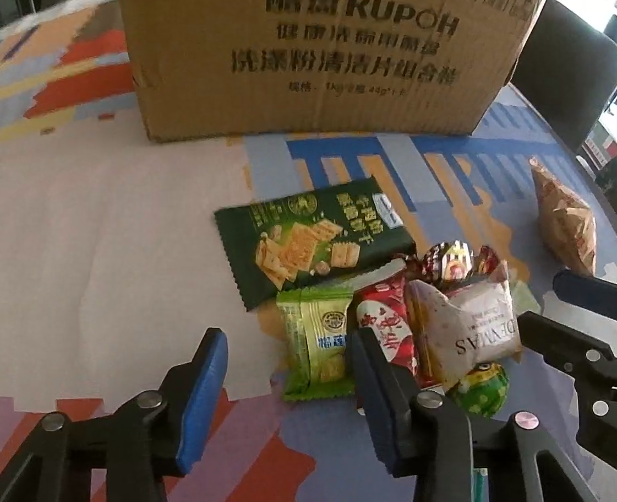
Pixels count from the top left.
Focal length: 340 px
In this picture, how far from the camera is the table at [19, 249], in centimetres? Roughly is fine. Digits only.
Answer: 14
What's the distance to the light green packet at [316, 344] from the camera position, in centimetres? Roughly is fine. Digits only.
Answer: 12
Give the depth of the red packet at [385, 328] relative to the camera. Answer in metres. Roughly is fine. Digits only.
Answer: 0.12
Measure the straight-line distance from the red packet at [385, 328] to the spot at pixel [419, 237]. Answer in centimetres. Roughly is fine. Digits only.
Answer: 7
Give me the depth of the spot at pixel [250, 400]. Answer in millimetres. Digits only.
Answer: 122
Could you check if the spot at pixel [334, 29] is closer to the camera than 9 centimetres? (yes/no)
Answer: No.
